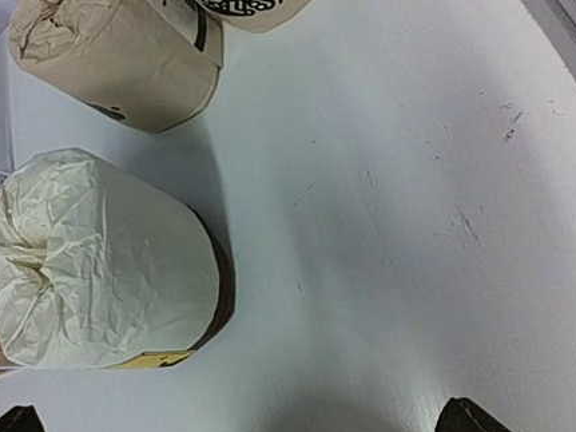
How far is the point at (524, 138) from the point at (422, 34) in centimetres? 8.9 cm
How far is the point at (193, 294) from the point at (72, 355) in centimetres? 7.5 cm
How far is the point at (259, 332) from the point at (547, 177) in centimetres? 18.6 cm
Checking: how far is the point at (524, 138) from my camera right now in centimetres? 22.4 cm
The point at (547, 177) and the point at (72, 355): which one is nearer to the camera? The point at (72, 355)
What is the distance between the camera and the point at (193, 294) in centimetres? 24.2 cm
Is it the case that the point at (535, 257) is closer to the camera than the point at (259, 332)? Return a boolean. True
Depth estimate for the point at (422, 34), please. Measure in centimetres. 25.8 cm
